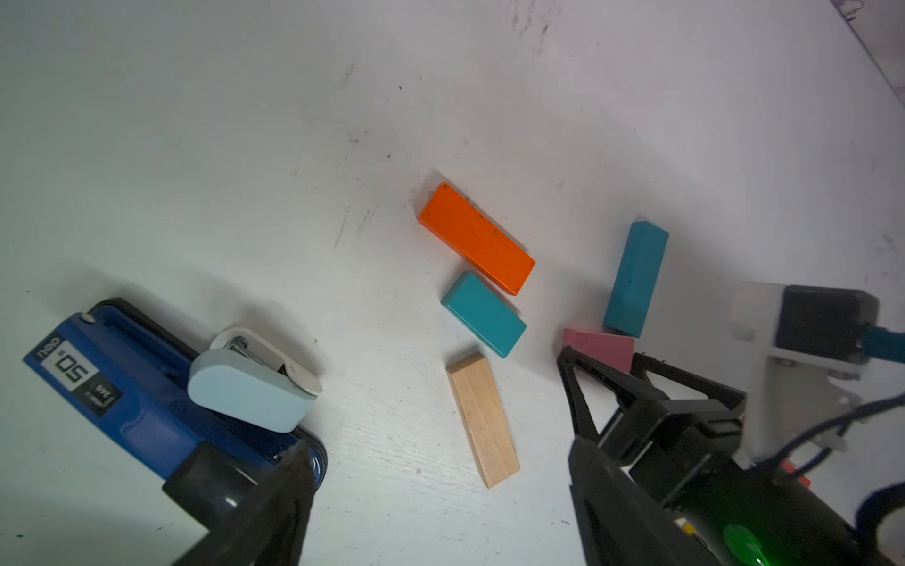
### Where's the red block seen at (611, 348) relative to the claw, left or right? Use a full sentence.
Aligning the TCP with the red block seen at (611, 348) requires a shift to the right.

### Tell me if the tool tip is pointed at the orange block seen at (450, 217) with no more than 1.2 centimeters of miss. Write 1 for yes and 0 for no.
0

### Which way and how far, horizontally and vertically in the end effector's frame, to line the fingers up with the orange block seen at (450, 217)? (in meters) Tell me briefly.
The gripper should go 0.002 meters right and 0.026 meters up.

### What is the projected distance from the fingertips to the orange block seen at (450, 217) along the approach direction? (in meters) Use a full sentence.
The remaining forward travel before the fingers are even with the orange block seen at (450, 217) is 0.149 meters.

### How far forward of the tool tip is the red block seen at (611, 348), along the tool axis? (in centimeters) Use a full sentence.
To be level with the red block seen at (611, 348), the gripper must still advance 14.4 centimeters.

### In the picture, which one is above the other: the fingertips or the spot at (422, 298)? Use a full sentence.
The spot at (422, 298) appears above the fingertips in the picture.

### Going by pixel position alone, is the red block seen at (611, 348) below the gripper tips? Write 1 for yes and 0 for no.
0.

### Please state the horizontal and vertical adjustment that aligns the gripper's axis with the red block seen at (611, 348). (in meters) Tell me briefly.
You'd move 0.133 meters right and 0.076 meters down.

